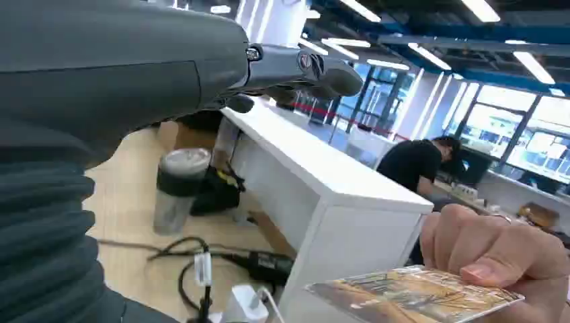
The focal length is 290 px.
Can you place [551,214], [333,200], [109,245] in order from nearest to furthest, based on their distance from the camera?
1. [333,200]
2. [109,245]
3. [551,214]

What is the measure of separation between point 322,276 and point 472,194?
2129 mm

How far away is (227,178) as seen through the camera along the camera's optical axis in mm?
785

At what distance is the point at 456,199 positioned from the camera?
208.2 cm

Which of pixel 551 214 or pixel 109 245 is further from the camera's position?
pixel 551 214

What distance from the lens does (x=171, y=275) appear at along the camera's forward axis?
18.64 inches

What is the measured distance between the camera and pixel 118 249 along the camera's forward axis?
1.598 ft

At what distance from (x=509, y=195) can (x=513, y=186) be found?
0.223 feet

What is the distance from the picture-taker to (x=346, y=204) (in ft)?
1.145

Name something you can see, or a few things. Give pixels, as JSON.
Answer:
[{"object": "printed card", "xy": [413, 295]}]

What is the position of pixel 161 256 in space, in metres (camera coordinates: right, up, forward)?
(-0.225, -0.164, 0.505)

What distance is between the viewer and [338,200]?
1.117 feet

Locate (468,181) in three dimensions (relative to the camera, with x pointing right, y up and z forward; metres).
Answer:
(1.378, -0.138, 2.212)

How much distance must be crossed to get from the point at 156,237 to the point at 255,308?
1.010ft

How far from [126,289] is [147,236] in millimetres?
133

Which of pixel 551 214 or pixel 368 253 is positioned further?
pixel 551 214

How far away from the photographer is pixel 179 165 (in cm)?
53.6

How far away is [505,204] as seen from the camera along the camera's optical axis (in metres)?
2.022
